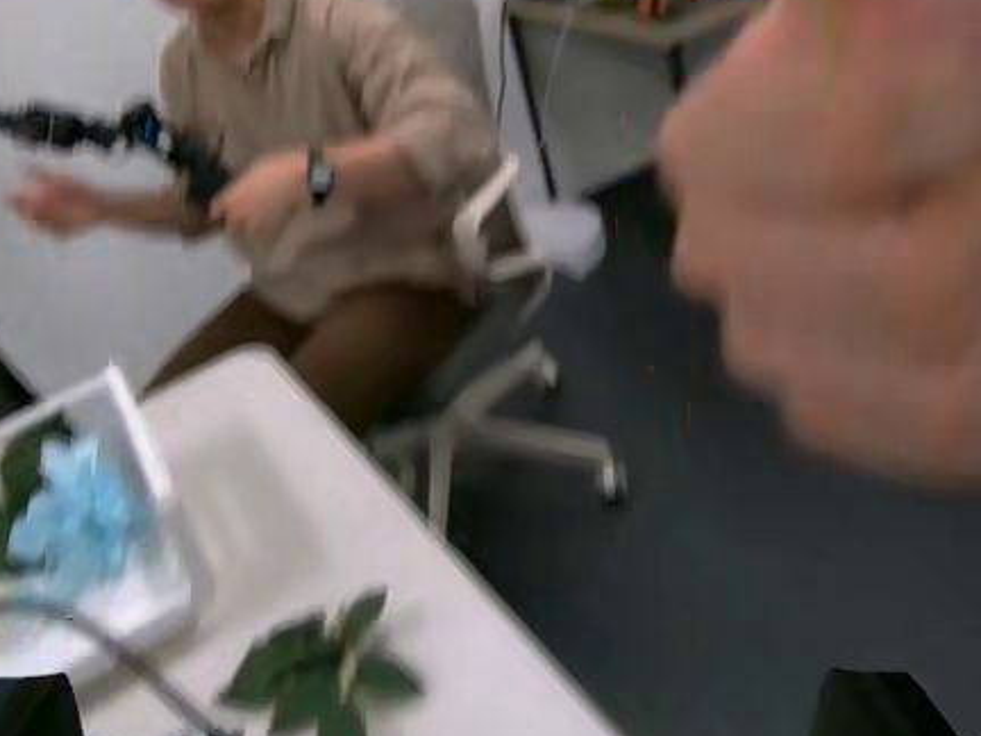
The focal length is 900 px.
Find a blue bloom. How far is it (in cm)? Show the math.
Location: (82, 521)
Edges: (55, 593), (106, 461)
Span in the image = sqrt((106 - 55)**2 + (593 - 461)**2) = 142 px
Actual span ~ 11.7 cm
Depth = focal length * actual span / span in the image = 900 * 11.7 / 142 = 74.2 cm
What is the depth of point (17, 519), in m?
0.754
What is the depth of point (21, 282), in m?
2.140
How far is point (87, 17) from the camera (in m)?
2.025
